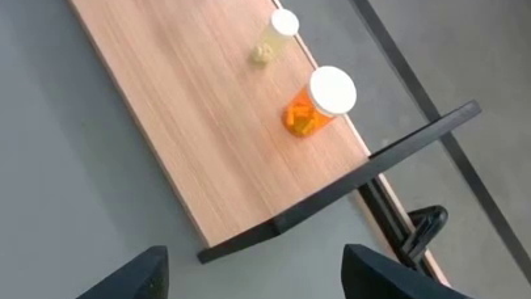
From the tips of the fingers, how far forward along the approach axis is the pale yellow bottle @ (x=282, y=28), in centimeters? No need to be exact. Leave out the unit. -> 31
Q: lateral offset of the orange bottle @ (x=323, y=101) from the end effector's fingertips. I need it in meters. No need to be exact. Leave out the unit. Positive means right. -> 0.07
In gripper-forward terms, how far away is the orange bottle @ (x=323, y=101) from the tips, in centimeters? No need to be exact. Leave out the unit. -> 27
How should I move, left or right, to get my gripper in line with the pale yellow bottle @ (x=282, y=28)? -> right
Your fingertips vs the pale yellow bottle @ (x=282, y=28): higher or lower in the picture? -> lower
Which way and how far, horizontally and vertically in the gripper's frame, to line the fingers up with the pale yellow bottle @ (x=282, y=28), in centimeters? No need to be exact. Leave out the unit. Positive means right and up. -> (4, 6)
